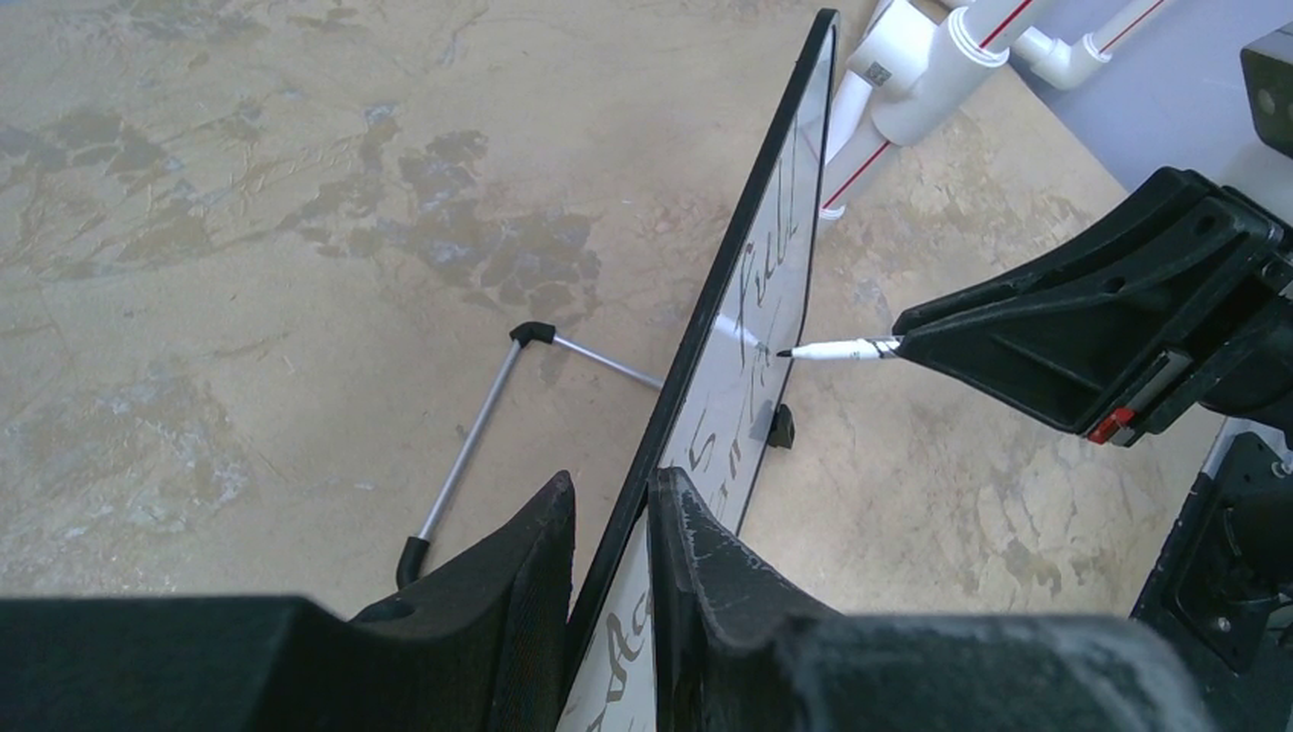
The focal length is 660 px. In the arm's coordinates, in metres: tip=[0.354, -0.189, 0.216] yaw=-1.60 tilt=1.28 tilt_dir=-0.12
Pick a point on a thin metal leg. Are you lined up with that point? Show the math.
Thin metal leg: at (630, 372)
Going straight down, the gripper lands at: (621, 479)
Gap right in the picture ≈ 0.054 m
Gap up in the picture ≈ 0.117 m
Picture right, in the arm's axes = (cos(yaw), sin(yaw)) = (cos(-1.60), sin(-1.60)) = (-0.029, -1.000)
Picture up, in the arm's axes = (-sin(yaw), cos(yaw)) = (1.000, -0.029)
Move = gap right × picture right + gap up × picture up = 0.054 × (-0.029, -1.000) + 0.117 × (1.000, -0.029) = (0.115, -0.057) m
Target = tip + move = (0.354, -0.189) + (0.115, -0.057) = (0.469, -0.246) m
Distance to move = √(0.115² + (-0.057)²) = 0.128 m
Lined up (within 0.02 m)? 0.128 ≥ 0.02, so no
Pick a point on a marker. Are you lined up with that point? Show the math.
Marker: at (868, 349)
Going straight down, the gripper lands at: (621, 479)
Gap right in the picture ≈ 0.129 m
Gap up in the picture ≈ 0.088 m
Picture right, in the arm's axes = (cos(yaw), sin(yaw)) = (cos(-1.60), sin(-1.60)) = (-0.029, -1.000)
Picture up, in the arm's axes = (-sin(yaw), cos(yaw)) = (1.000, -0.029)
Move = gap right × picture right + gap up × picture up = 0.129 × (-0.029, -1.000) + 0.088 × (1.000, -0.029) = (0.084, -0.132) m
Target = tip + move = (0.354, -0.189) + (0.084, -0.132) = (0.438, -0.321) m
Distance to move = √(0.084² + (-0.132)²) = 0.156 m
Lined up (within 0.02 m)? 0.156 ≥ 0.02, so no
